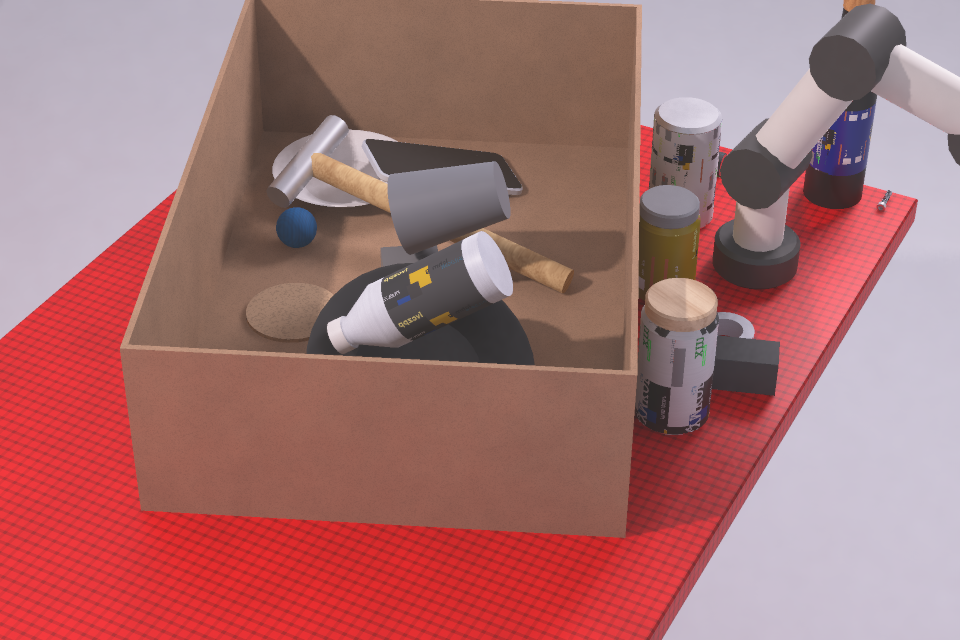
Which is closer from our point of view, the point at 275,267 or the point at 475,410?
the point at 475,410

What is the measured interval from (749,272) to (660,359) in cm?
24.7

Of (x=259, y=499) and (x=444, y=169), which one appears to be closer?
(x=259, y=499)

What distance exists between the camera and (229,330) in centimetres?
179.4

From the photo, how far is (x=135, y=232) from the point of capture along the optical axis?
192.5 cm

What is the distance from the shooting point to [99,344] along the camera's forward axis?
178.0cm

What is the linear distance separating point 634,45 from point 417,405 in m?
0.608

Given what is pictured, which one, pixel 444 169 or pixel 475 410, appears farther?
pixel 444 169

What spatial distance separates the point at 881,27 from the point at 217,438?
2.201 ft

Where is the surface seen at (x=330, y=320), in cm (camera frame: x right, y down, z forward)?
(-12.9, 0.0, 167.2)

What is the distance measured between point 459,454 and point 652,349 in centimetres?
20.4

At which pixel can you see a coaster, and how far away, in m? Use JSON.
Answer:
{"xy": [286, 311], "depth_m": 1.811}

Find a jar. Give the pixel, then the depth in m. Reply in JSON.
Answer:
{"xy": [667, 235], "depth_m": 1.779}

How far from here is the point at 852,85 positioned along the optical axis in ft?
5.510

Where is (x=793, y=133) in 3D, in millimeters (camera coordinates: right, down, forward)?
(283, -169, 1752)

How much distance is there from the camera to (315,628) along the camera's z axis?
1498 mm

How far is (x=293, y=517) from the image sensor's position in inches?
62.79

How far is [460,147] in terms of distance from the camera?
2.051m

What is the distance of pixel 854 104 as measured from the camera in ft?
6.217
